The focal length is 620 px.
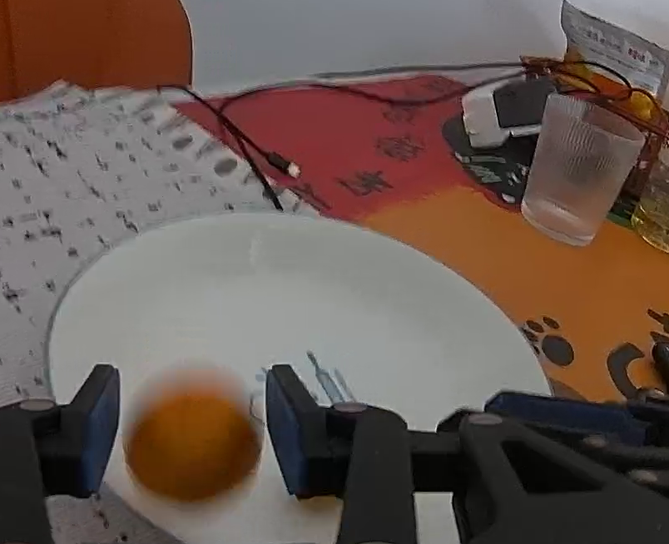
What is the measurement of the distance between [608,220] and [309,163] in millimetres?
291

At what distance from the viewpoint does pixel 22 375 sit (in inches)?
9.22

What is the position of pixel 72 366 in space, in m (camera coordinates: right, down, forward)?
(-0.091, 0.035, 0.204)

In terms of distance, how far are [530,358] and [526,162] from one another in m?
0.387

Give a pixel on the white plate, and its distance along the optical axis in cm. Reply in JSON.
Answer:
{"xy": [369, 277], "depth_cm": 31.5}

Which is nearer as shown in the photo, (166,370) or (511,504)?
(511,504)

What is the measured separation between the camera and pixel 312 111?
588 millimetres

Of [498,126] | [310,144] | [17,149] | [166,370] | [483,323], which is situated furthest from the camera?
[498,126]

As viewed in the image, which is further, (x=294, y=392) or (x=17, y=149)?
(x=17, y=149)

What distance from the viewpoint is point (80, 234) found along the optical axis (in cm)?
32.5

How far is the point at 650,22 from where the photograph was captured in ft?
2.101

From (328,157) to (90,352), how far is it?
324 millimetres

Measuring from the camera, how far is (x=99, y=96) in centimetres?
49.8

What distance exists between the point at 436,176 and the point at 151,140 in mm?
240

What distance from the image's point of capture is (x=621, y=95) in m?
0.558

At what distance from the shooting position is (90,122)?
1.446 feet

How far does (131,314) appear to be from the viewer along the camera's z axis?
251 mm

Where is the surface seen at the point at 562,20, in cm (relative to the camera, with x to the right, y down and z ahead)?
(27.7, -27.9, 64.1)
